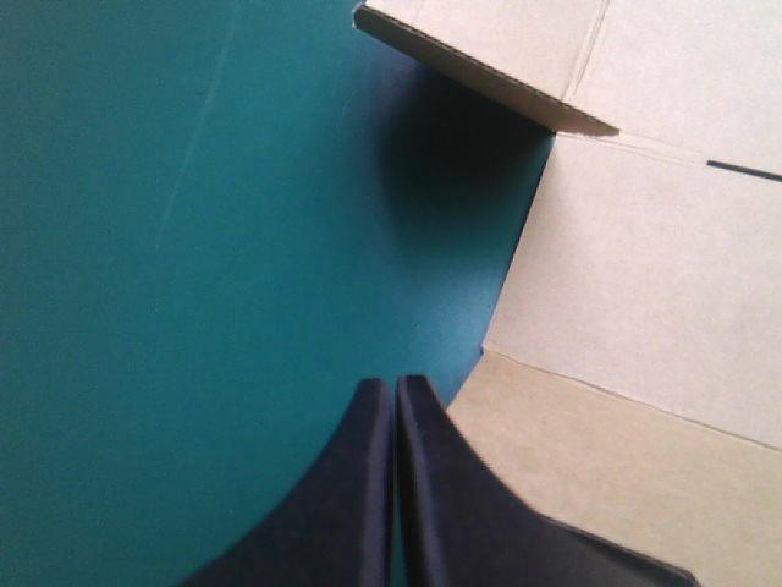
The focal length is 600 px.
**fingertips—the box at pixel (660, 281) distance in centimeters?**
14.0

